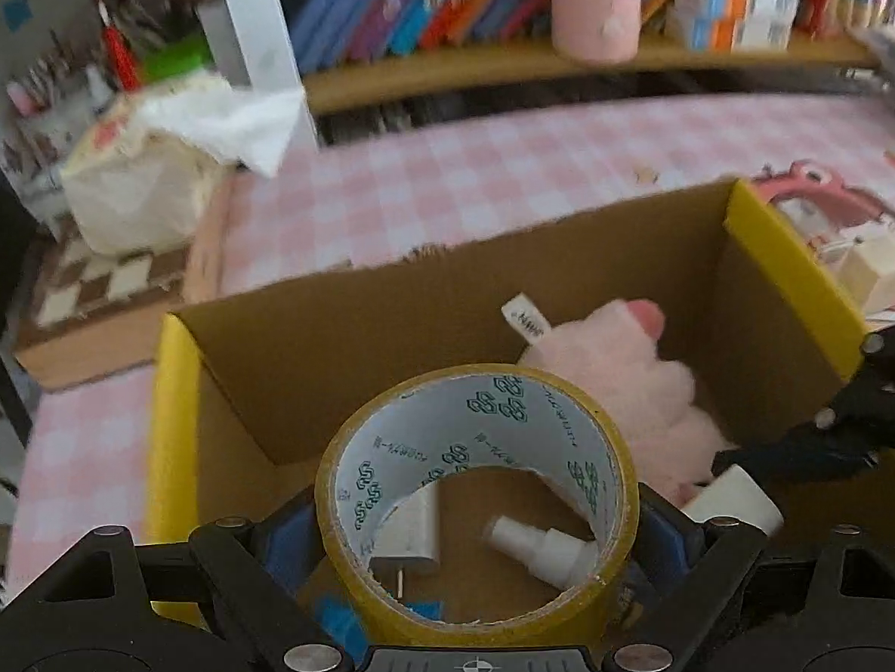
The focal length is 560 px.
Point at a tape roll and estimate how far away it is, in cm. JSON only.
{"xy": [509, 416], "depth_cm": 17.0}
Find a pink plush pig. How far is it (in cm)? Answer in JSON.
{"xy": [606, 351], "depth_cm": 21.2}
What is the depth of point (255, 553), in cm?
9.8
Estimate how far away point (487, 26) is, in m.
0.493
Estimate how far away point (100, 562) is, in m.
0.075
